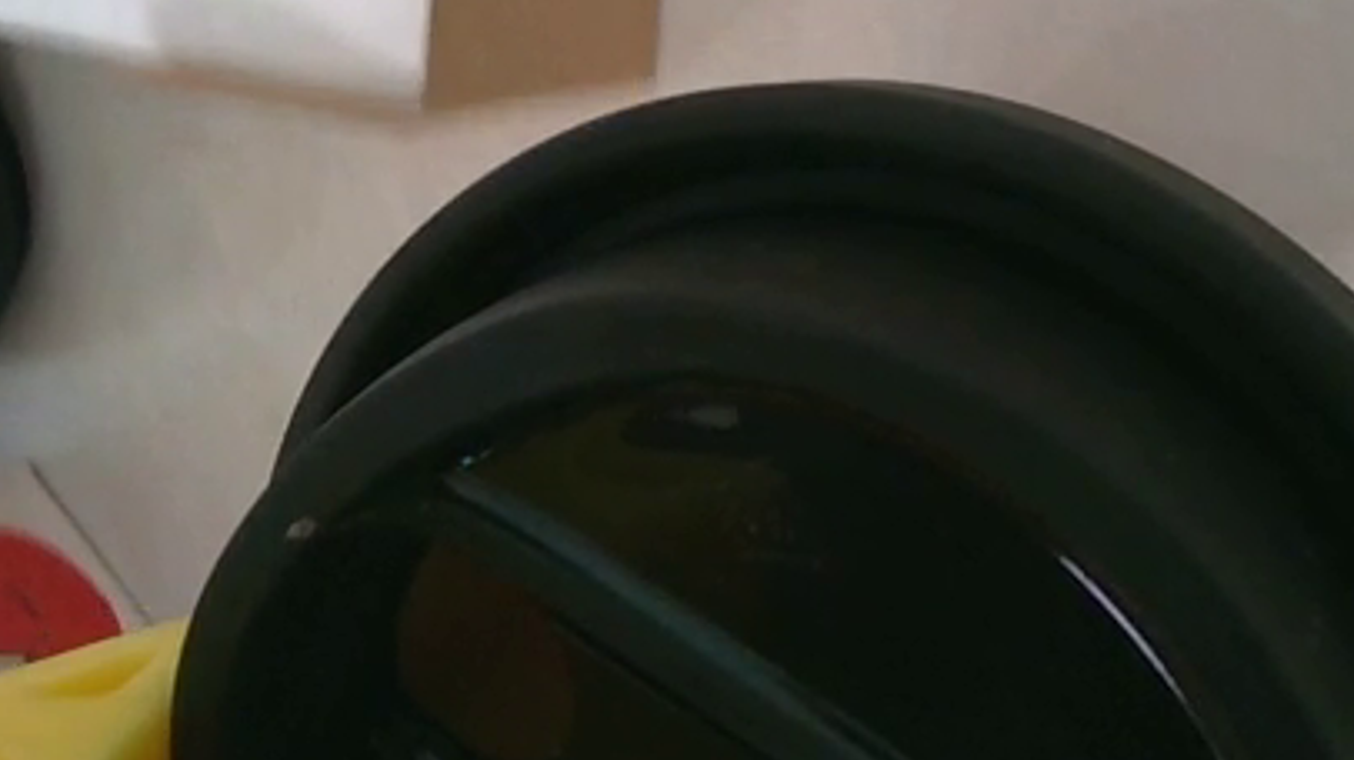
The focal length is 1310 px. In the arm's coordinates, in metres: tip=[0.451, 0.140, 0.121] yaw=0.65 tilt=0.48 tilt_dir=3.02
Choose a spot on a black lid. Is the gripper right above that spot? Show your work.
Black lid: pixel (912, 485)
Going straight down, the gripper lands at: (849, 681)
Gap right in the picture ~ 0.012 m
Gap up in the picture ~ 0.022 m
Picture right, in the arm's axes = (cos(yaw), sin(yaw)) = (cos(0.65), sin(0.65)) = (0.796, 0.605)
Picture up, in the arm's axes = (-sin(yaw), cos(yaw)) = (-0.605, 0.796)
Move = gap right * picture right + gap up * picture up = 0.012 * (0.796, 0.605) + 0.022 * (-0.605, 0.796) = (-0.004, 0.025) m
New position = tip + move = (0.451, 0.140) + (-0.004, 0.025) = (0.447, 0.165) m
Distance to move = sqrt((-0.004)**2 + 0.025**2) = 0.025 m
Lined up (within 0.02 m)? 0.025 >= 0.02, so no
